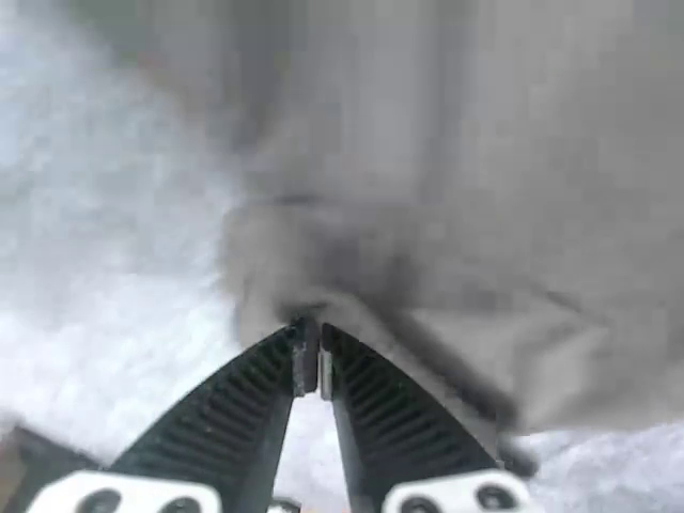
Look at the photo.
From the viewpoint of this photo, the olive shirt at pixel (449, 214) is 12.5 centimeters away.
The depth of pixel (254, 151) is 12.2 centimeters.
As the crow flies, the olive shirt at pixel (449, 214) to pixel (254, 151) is 5.2 centimeters.
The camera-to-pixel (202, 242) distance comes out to 14.2 centimeters.
